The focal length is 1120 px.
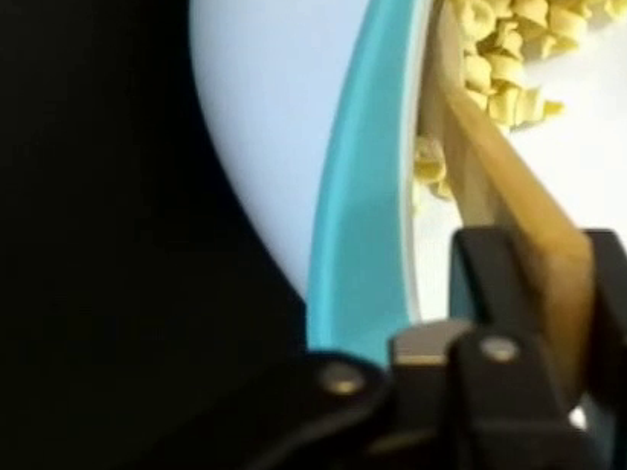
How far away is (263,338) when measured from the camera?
41.6cm

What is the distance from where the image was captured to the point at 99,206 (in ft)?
1.16

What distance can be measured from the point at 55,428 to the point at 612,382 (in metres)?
0.25

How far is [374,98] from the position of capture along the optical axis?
0.20 metres

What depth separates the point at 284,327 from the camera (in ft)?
1.39

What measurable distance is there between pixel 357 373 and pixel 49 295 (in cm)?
24.2

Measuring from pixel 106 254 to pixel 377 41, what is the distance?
0.18m

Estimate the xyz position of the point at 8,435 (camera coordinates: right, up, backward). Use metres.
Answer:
(-0.094, -0.062, -0.349)

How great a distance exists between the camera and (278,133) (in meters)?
0.26

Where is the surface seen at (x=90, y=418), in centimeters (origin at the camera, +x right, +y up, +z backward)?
(-7.3, -6.0, -37.0)

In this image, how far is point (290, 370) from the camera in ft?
0.40

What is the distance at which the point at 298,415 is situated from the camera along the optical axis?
0.375 ft

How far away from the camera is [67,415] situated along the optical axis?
0.36 m

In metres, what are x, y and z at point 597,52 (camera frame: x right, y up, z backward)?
(0.114, 0.074, -0.446)

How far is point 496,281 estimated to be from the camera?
0.15 meters
